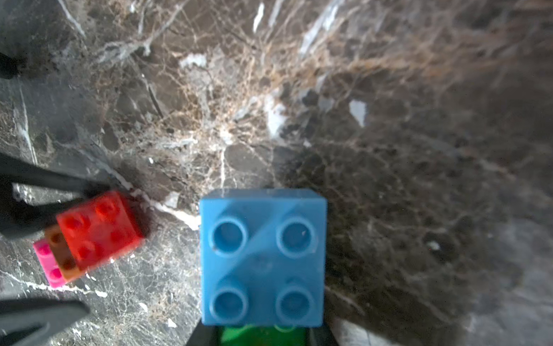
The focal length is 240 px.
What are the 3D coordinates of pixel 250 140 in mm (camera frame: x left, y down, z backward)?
(12, -13, -103)

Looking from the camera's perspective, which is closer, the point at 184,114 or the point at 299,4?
the point at 299,4

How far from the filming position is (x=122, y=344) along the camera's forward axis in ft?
0.620

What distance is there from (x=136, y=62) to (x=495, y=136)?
0.494 ft

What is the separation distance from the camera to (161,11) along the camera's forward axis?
11.0 centimetres

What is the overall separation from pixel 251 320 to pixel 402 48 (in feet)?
0.287

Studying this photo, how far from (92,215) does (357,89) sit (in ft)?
0.478

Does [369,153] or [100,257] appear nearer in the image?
[369,153]

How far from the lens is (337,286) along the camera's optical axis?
0.323 ft

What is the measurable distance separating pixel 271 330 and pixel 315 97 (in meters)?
0.076

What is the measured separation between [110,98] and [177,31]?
0.064 meters

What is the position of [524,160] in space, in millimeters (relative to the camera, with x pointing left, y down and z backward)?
(-66, -3, -70)

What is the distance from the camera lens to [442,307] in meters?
0.084

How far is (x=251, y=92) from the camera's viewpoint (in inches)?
3.90

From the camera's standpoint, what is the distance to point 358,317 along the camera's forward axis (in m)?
0.097

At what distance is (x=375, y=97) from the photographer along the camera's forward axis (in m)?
0.081

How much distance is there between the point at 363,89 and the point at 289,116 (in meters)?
0.027

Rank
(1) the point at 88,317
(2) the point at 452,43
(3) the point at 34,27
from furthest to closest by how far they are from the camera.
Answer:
1. (1) the point at 88,317
2. (3) the point at 34,27
3. (2) the point at 452,43

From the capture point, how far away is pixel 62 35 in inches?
5.74

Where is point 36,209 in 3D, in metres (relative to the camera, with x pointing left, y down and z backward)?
(0.164, 0.023, -0.149)

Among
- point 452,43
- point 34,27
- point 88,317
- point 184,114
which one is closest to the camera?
point 452,43

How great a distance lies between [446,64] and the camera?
73mm

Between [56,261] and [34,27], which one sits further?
[34,27]
